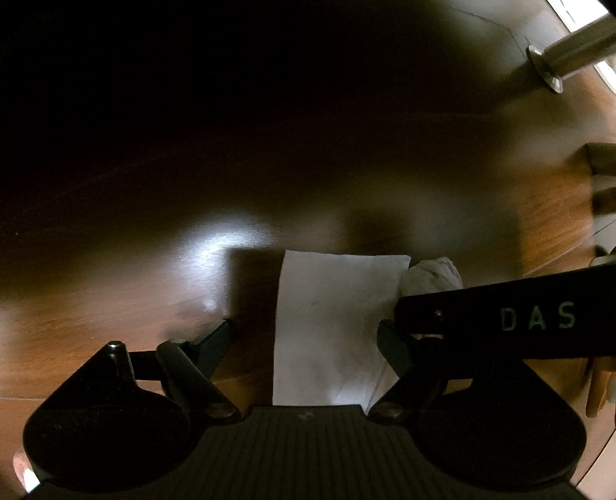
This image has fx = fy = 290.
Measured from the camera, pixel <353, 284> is 159 mm away.
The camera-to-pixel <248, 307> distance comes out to 151 mm.
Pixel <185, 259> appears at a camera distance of 146 mm.
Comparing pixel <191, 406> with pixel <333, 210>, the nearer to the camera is pixel <191, 406>.
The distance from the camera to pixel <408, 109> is 168 mm.
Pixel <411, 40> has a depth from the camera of 173 mm.
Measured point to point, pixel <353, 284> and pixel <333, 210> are 42 mm apart.
